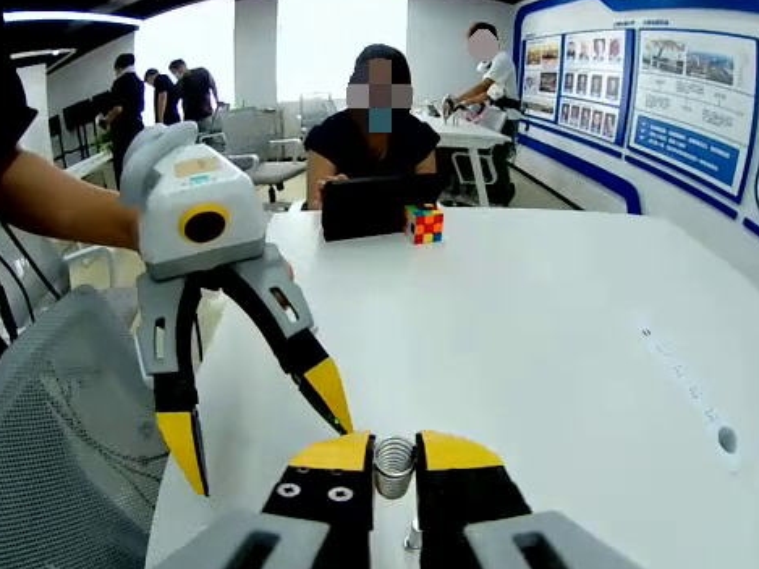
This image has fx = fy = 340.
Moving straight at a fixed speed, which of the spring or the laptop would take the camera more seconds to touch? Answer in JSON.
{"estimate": "the laptop"}
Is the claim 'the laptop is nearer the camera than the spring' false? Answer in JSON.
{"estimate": "yes"}
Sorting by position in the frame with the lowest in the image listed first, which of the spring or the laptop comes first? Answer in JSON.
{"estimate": "the spring"}
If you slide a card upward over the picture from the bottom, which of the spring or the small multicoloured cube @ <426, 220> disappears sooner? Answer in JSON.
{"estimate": "the spring"}
